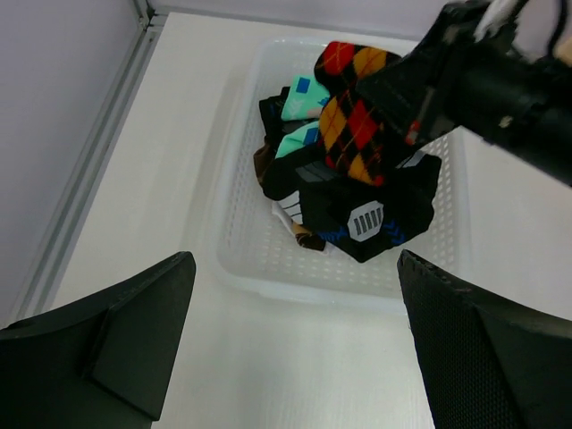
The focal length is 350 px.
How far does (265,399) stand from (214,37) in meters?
0.576

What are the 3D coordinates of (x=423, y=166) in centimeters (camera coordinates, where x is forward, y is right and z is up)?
(40.7, 15.5, 5.7)

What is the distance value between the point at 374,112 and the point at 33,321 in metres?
0.320

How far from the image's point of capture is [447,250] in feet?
1.230

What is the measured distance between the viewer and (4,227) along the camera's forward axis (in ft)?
1.413

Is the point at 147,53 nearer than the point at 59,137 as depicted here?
No

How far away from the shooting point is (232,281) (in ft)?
1.080

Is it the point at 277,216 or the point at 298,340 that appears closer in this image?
the point at 298,340

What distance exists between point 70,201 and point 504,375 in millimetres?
570

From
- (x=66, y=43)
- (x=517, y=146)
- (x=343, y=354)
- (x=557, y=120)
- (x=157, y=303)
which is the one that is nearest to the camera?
(x=157, y=303)

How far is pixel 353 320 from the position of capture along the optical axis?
416mm

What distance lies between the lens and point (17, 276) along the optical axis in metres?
0.457

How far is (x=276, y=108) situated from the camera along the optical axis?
0.466 metres

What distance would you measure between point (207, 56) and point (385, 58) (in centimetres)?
38.3

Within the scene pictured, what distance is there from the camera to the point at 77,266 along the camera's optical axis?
43.2 cm

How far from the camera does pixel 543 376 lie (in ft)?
0.194

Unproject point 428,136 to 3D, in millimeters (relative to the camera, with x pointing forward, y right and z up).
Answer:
(273, 108, 62)
